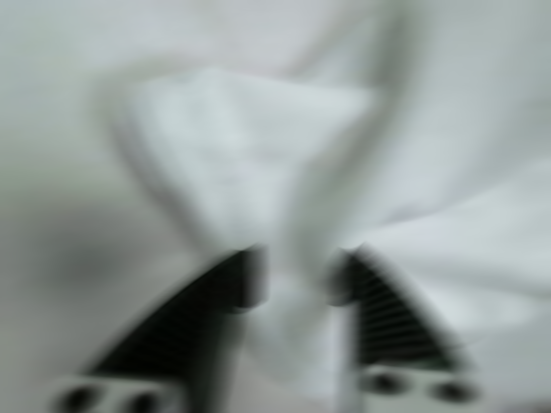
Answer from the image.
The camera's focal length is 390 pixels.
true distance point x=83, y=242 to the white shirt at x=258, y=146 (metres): 0.065
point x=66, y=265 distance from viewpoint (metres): 0.130
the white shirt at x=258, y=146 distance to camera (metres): 0.125
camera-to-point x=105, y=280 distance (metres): 0.136
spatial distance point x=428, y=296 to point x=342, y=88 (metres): 0.091
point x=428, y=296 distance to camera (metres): 0.157
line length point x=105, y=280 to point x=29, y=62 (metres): 0.072
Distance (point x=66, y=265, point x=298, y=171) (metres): 0.083
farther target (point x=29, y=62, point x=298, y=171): point x=298, y=171
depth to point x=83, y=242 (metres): 0.128
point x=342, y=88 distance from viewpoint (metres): 0.120
